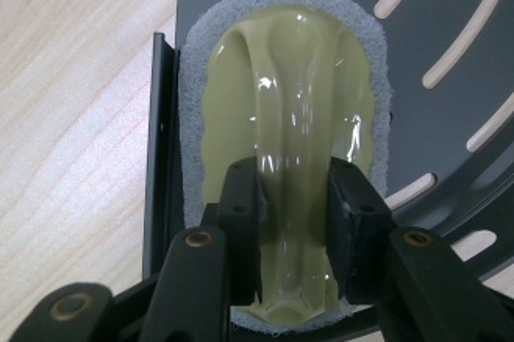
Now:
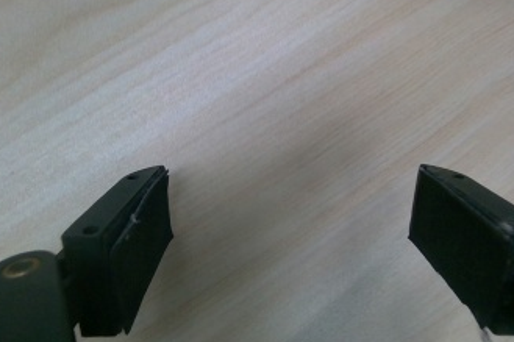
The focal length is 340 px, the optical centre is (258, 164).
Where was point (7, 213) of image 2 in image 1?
out of view
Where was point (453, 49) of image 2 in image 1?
out of view
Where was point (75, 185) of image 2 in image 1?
out of view
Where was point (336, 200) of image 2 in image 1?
out of view
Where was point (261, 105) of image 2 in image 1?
out of view
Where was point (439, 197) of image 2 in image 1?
on the gripper
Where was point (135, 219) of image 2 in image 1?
on the gripper
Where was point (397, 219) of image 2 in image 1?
out of view
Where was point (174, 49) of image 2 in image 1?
out of view
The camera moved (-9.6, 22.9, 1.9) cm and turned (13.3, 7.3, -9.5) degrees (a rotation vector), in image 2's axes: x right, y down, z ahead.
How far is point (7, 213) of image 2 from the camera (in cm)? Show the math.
Match in image 1: out of view, so can't triangulate
Depth ≈ 10.2 cm
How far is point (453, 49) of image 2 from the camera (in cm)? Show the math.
Match in image 1: out of view, so can't triangulate
Depth ≈ 13.5 cm
